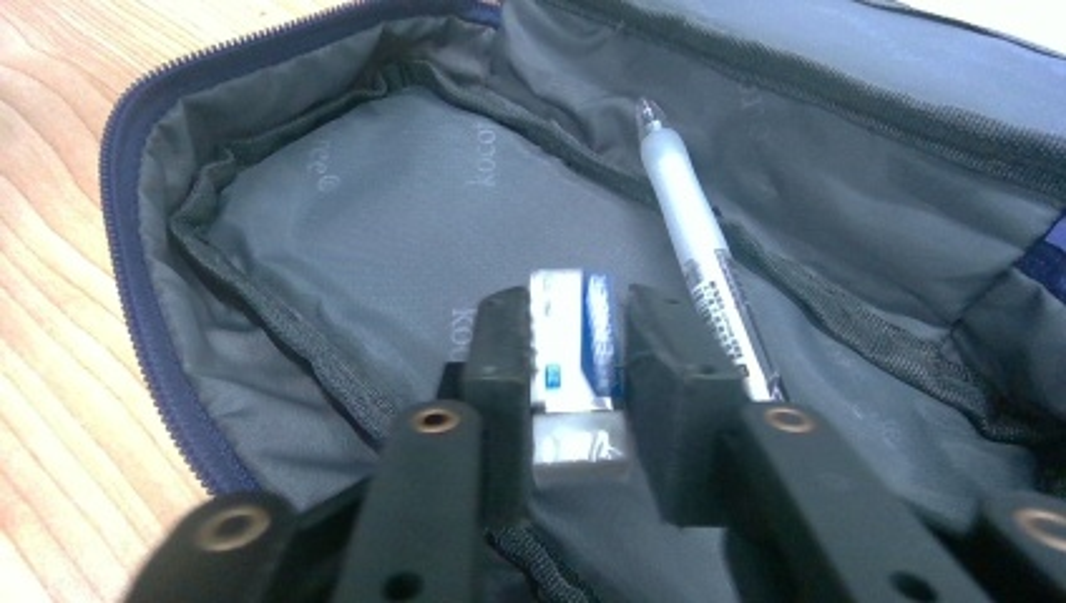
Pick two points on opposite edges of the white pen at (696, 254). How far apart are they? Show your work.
Physical size ≈ 1.1 cm
Edge pixels: (680, 261), (727, 243)
Size in the image = sqrt((727 - 680)^2 + (261 - 243)^2) = 50 px
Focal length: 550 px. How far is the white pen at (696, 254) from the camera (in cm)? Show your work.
Depth = focal length * physical size / size in the image = 550 * 1.1 / 50 = 12.1 cm
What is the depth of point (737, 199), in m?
0.149
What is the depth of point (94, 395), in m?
0.139
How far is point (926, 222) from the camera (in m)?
0.121
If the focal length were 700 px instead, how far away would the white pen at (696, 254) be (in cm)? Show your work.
Depth = focal length * physical size / size in the image = 700 * 1.1 / 50 = 15.4 cm
